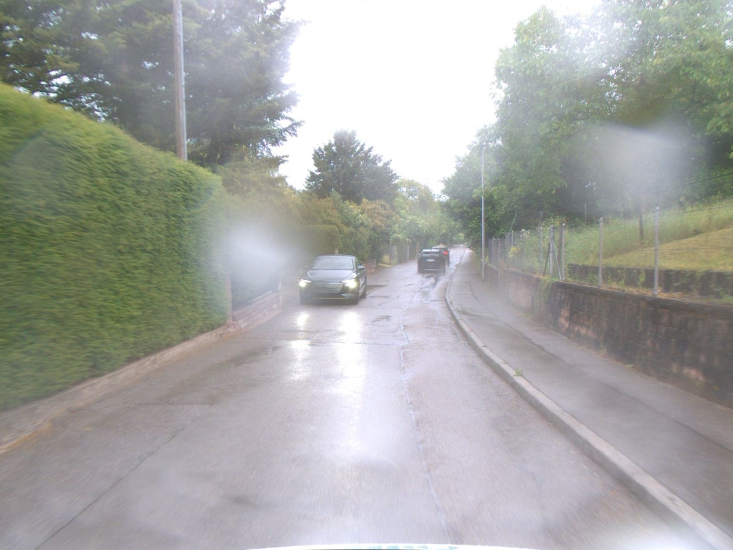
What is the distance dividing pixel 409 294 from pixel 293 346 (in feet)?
50.2

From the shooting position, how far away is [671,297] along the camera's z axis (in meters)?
9.21

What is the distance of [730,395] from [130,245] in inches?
263

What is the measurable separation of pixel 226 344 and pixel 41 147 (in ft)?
23.1

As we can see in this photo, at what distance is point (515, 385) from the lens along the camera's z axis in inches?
371

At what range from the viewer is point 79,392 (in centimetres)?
750

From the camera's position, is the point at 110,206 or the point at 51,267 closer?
the point at 51,267

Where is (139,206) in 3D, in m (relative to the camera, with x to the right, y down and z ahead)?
(-2.76, -0.80, 8.96)

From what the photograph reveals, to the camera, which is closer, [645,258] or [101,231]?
[101,231]

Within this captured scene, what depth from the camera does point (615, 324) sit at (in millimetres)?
11078

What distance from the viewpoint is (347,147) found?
46163 millimetres

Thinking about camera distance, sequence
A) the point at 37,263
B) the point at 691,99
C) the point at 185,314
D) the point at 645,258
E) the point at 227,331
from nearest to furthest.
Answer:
1. the point at 37,263
2. the point at 185,314
3. the point at 645,258
4. the point at 227,331
5. the point at 691,99

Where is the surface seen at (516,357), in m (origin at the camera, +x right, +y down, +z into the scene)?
(2.21, 1.15, 10.92)

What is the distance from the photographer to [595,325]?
39.6 feet

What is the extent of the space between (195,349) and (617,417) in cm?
702

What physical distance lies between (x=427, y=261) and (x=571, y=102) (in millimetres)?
24387

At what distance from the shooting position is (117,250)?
833cm

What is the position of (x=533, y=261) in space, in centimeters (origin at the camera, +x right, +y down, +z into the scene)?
(416, -32, 1843)

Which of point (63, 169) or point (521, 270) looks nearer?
point (63, 169)

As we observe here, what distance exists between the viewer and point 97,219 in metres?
7.65

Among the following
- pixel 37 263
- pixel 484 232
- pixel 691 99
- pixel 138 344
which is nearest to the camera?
pixel 37 263

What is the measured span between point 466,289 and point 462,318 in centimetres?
1061

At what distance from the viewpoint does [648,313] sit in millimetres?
9658
